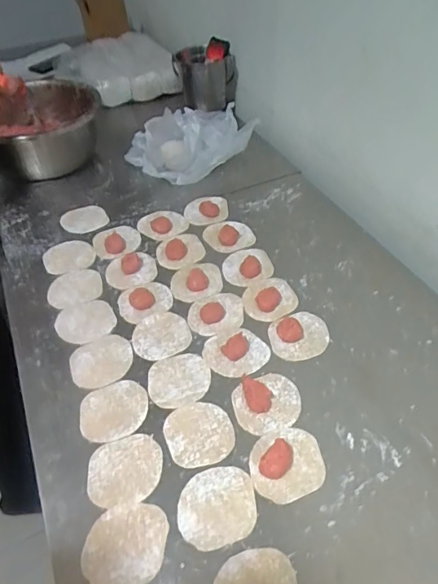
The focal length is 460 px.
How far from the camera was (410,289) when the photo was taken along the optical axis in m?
0.707

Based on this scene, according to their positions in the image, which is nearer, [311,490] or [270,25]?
[311,490]

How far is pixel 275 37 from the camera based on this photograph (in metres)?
1.120

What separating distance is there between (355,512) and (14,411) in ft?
2.729

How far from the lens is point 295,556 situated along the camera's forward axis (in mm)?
463

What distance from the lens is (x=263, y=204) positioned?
2.907 ft

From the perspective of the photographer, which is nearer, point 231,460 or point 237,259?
point 231,460

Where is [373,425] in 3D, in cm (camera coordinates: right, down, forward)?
(18.7, 16.3, 55.7)

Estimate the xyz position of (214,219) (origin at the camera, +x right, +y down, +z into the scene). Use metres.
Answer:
(-0.008, -0.138, 0.870)

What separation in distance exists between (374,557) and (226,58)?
1.031 m

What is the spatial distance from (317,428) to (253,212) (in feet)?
1.491

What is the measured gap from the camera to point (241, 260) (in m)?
0.779

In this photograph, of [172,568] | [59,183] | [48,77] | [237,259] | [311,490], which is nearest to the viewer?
[172,568]

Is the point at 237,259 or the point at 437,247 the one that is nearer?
the point at 437,247

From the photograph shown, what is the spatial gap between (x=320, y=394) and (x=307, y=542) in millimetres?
182

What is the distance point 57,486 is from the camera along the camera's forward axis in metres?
0.526

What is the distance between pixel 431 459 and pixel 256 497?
0.670 feet

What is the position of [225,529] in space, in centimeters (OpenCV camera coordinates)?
(0.7, 25.1, 48.4)

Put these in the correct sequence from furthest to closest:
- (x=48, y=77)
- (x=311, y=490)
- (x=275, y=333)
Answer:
(x=48, y=77) → (x=275, y=333) → (x=311, y=490)

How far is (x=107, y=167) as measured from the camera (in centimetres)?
101.4

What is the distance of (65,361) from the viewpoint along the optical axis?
0.650 metres

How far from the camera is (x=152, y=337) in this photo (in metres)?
0.676

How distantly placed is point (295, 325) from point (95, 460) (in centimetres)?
31.9
